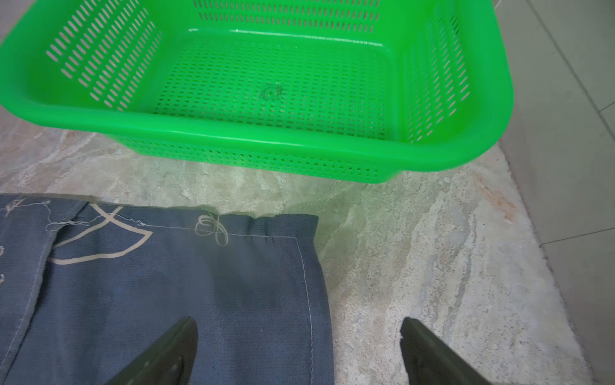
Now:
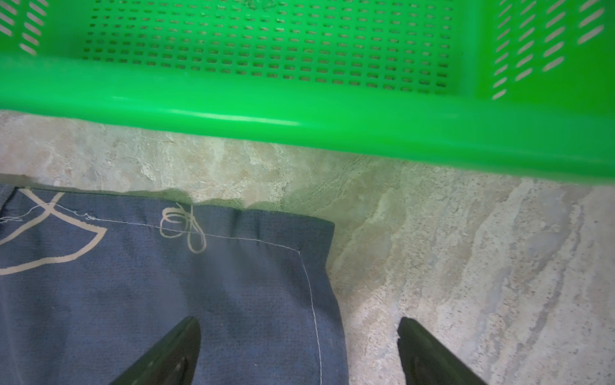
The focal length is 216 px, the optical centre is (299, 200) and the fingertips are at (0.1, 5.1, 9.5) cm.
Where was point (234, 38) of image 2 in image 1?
[253, 114]
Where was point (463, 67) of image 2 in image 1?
[392, 135]
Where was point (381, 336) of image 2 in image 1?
[354, 306]
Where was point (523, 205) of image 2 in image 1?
[439, 214]
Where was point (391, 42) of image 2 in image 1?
[350, 120]
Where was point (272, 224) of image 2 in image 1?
[277, 222]
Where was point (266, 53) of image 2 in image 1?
[273, 124]
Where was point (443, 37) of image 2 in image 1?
[380, 119]
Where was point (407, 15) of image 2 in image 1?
[359, 107]
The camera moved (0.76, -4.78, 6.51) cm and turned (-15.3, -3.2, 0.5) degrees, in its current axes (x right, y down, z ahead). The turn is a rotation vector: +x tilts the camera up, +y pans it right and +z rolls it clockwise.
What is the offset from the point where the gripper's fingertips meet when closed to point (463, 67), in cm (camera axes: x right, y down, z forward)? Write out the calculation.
Match in image 1: (392, 135)
Lens distortion: small
Without the rotation = (392, 135) rotated by (15.3, 3.2, -0.5) degrees = (419, 61)
Parallax in x = 419 - 463 = -44 px
Pixels from centre = 419 - 299 = 120 px
Depth = (focal length · move right - pixels from centre · move ahead) / parallax = (216 · 0.76 - 120 · 6.51) / (-44) = (164.16 - 781.2) / (-44) = -617.04 / (-44) = 14.0 cm
Right of the camera ≈ 10.6 cm
Down from the camera ≈ -8.1 cm
From the fingertips = (right, down, depth) - fingertips = (10.6, -8.1, 14.0) - (0.1, 5.1, 9.5) = (10.5, -13.2, 4.5) cm
Is that point where the fingertips would close? no
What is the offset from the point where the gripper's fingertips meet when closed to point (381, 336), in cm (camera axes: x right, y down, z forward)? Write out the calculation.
Match in image 1: (354, 306)
Lens distortion: small
Without the rotation = (354, 306) rotated by (15.3, 3.2, -0.5) degrees = (362, 242)
Parallax in y = 242 - 336 = -94 px
Pixels from centre = 242 - 200 = 42 px
Depth = (focal length · move down - pixels from centre · move ahead) / parallax = (216 · (-4.78) - 42 · 6.51) / (-94) = (-1032.48 - 273.42) / (-94) = -1305.9 / (-94) = 13.9 cm
Right of the camera ≈ 5.2 cm
Down from the camera ≈ 8.2 cm
From the fingertips = (right, down, depth) - fingertips = (5.2, 8.2, 13.9) - (0.1, 5.1, 9.5) = (5.1, 3.1, 4.4) cm
Is that point where the fingertips would close? no
